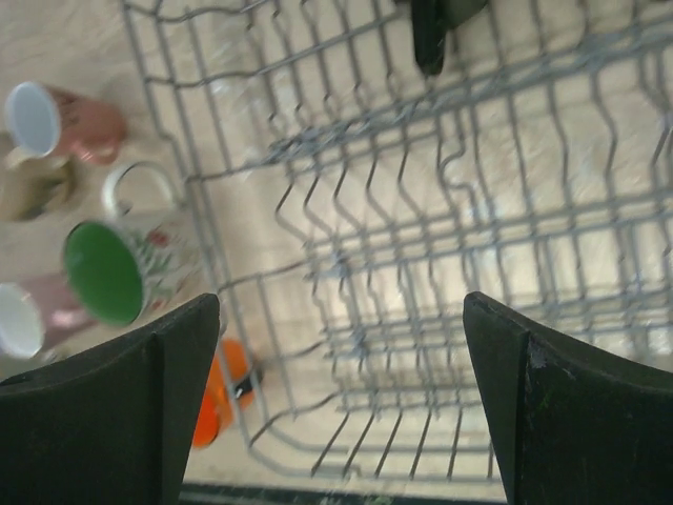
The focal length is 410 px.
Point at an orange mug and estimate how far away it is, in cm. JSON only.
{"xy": [53, 121], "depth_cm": 38.8}
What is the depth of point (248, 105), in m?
0.404
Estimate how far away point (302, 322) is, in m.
0.437
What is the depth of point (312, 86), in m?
0.376
